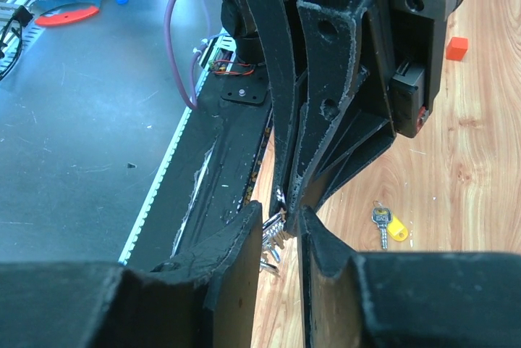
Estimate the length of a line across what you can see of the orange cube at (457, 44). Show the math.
Physical span ≈ 3.7 cm
Opposite edges: (456, 60), (458, 36)
Span in the image = √((458 - 456)² + (60 - 36)²) = 24 px
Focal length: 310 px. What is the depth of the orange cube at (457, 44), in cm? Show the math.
Depth = focal length × physical span / span in the image = 310 × 3.7 / 24 = 47.8 cm
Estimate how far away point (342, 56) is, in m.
0.10
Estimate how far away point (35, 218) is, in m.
0.41
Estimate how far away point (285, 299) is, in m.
0.36
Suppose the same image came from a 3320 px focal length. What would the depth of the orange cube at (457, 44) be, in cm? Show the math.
Depth = focal length × physical span / span in the image = 3320 × 3.7 / 24 = 511.8 cm
